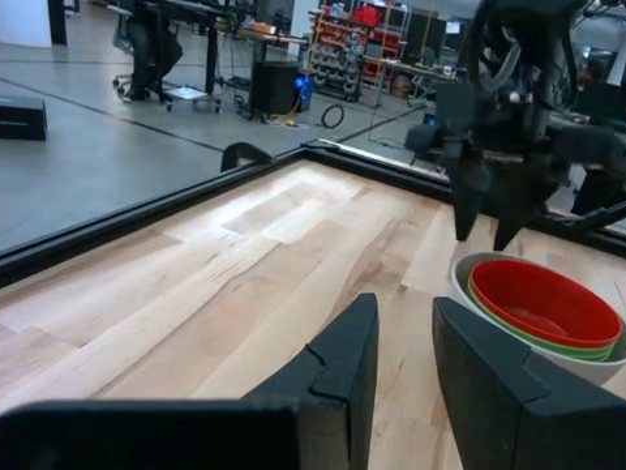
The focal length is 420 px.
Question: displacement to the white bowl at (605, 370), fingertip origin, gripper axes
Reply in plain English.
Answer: In the end effector's own frame, reaching the white bowl at (605, 370) takes a move of 14.3 cm right, 11.5 cm down and 12.9 cm forward.

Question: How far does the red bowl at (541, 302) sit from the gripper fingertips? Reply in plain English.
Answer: The distance from the fingertips to the red bowl at (541, 302) is 29.1 cm.

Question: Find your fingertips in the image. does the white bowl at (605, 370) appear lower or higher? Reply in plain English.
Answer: In the image, the white bowl at (605, 370) appears lower than the fingertips.

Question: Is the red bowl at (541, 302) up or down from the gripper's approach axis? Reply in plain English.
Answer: To aim directly at the red bowl at (541, 302), the end effector must shift, in its own frame, down.

